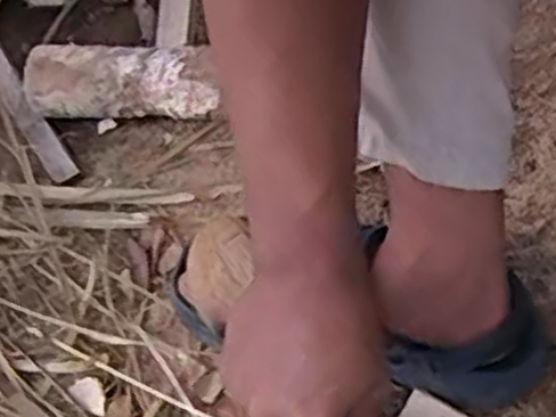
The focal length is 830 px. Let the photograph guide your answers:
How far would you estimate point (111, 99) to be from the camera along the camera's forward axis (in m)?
0.72

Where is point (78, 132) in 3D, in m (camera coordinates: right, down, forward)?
(-0.169, -0.064, 0.760)

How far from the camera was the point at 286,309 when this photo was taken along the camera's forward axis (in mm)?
416

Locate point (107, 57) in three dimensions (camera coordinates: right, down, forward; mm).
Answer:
(-135, -122, 721)

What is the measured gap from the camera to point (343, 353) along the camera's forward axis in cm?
40.9

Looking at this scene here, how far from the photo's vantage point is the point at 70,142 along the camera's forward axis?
29.83 inches

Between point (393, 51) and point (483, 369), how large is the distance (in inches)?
8.69

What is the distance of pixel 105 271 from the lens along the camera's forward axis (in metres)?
0.68

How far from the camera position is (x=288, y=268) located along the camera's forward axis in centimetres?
41.8

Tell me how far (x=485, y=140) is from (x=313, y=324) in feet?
0.53

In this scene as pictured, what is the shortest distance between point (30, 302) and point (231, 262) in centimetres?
24.8

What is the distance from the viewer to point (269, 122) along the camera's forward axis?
39.2cm

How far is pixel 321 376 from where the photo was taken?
405 mm

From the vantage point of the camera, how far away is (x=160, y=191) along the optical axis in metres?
0.71

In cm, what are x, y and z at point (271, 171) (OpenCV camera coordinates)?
(-0.2, -1.7, 40.0)
